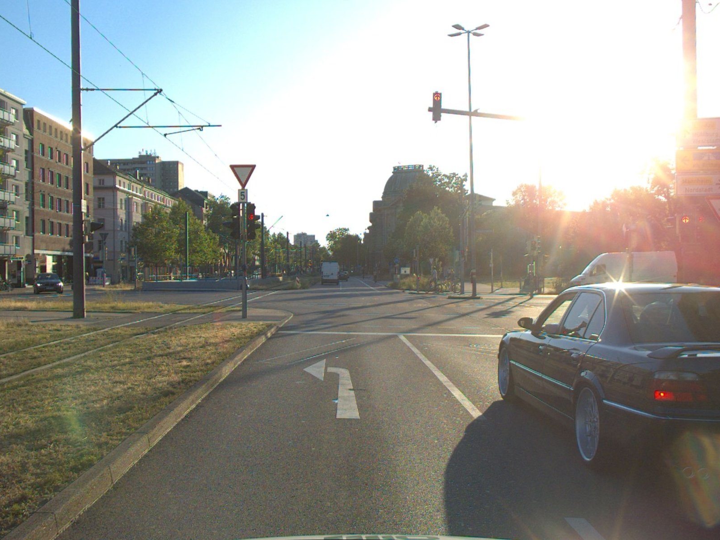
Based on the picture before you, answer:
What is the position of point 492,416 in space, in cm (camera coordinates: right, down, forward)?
(139, 148, 770)

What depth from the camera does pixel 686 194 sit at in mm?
22501

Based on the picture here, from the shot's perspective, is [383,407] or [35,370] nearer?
[383,407]

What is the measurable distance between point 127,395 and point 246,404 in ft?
4.41

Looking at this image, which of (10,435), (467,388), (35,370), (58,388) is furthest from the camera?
(35,370)

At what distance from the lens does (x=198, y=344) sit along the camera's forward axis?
13.9 meters

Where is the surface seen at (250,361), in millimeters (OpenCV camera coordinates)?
(-1795, 1433, 11900)

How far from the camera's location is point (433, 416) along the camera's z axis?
7626mm

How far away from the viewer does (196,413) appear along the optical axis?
766 cm

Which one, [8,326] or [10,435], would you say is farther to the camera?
[8,326]

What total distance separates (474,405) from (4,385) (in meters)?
6.40

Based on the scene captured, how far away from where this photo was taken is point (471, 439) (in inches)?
261

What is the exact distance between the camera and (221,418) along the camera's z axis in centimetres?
741

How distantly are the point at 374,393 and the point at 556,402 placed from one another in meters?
2.80

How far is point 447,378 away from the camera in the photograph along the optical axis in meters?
10.2

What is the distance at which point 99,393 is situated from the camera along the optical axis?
8.31 meters

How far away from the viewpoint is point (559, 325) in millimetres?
7488

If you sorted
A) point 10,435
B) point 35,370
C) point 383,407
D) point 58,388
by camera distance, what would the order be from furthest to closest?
point 35,370, point 58,388, point 383,407, point 10,435

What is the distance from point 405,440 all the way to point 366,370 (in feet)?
14.7

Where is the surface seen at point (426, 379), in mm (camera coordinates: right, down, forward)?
(929, 1459, 10247)

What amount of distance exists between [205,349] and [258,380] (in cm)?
328

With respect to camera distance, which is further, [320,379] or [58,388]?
[320,379]

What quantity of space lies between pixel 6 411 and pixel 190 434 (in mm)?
2285
